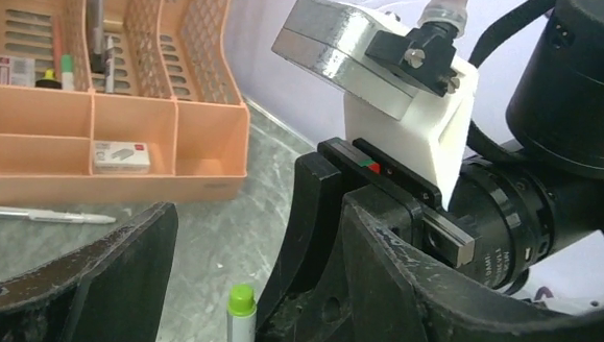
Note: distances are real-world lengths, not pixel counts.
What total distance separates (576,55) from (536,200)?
62 mm

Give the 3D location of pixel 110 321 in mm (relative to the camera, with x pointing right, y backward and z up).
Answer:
(-38, -87, -30)

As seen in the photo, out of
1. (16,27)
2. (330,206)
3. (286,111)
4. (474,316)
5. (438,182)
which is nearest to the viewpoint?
(474,316)

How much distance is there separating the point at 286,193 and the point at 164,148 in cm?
17.1

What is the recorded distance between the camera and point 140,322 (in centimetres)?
10.6

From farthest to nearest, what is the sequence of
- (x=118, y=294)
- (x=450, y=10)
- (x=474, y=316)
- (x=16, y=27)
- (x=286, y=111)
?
(x=286, y=111)
(x=16, y=27)
(x=450, y=10)
(x=118, y=294)
(x=474, y=316)

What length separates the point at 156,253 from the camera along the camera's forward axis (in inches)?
4.75

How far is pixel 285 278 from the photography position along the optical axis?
18.6cm

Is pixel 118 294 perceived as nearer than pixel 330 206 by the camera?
Yes

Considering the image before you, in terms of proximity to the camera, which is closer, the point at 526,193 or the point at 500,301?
the point at 500,301

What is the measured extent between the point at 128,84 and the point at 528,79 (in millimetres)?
492

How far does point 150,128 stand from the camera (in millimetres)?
460

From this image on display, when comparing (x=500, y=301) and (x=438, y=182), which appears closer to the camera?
(x=500, y=301)

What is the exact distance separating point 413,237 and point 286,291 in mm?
61

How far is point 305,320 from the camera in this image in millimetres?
168

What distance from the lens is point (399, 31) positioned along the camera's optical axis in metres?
0.135

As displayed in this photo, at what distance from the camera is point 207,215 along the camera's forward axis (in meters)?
0.489

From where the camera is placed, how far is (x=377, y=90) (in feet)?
0.473

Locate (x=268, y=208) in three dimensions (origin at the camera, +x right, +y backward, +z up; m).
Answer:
(-0.041, -0.539, -0.044)

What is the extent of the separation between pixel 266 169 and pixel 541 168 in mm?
412

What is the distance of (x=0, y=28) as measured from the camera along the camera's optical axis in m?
0.520

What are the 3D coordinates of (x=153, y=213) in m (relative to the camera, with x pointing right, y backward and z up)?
(-0.042, -0.126, -0.012)

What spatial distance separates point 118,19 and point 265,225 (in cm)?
36.3
